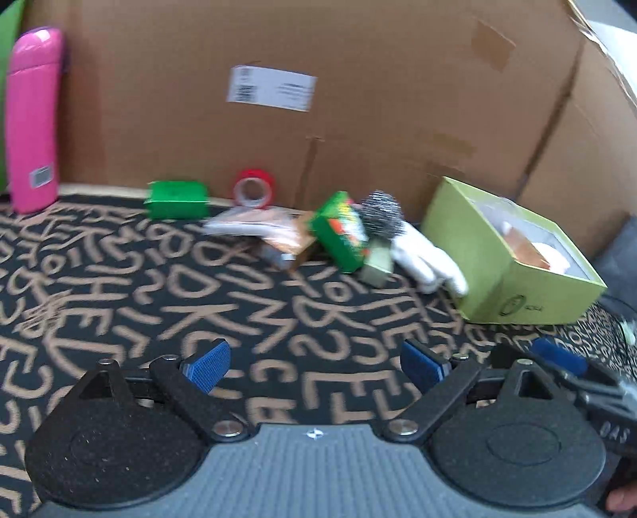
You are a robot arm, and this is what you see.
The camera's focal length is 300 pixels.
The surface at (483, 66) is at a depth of 9.9 inches.
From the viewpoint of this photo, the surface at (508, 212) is 14.4 inches away.
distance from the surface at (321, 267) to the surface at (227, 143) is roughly 6.5 inches
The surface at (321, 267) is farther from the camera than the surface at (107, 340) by 4.8 inches.
